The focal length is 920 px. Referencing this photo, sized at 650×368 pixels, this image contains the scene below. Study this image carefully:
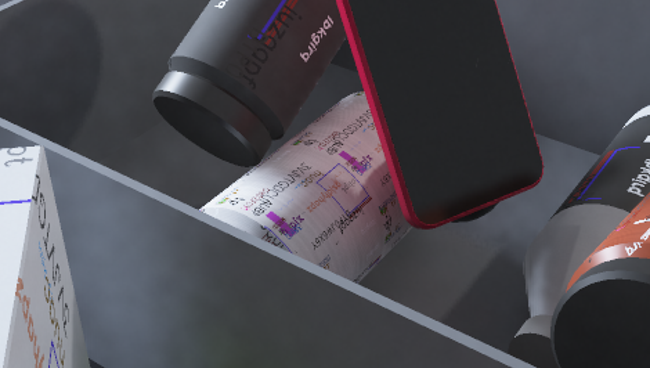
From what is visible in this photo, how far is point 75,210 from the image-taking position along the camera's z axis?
370mm

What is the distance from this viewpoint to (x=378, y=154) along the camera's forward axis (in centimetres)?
44.2

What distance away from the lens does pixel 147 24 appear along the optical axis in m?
0.55

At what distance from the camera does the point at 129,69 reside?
1.800 ft

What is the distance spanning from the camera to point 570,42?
54.0cm

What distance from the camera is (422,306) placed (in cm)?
45.8

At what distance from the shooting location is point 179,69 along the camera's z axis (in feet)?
1.42

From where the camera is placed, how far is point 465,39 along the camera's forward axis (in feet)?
1.33
